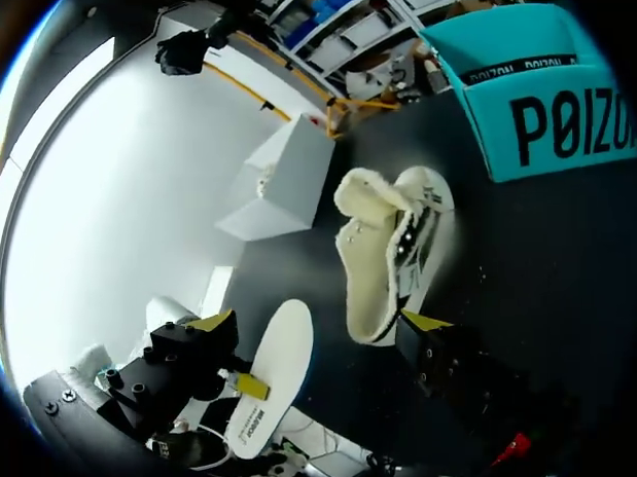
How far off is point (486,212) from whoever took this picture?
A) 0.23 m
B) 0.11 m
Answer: A)
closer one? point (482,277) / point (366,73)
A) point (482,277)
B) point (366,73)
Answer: A)
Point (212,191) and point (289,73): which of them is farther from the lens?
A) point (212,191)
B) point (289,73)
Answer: B)
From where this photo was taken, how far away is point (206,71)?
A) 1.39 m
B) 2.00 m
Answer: A)
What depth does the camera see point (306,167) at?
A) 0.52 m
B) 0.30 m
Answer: A)
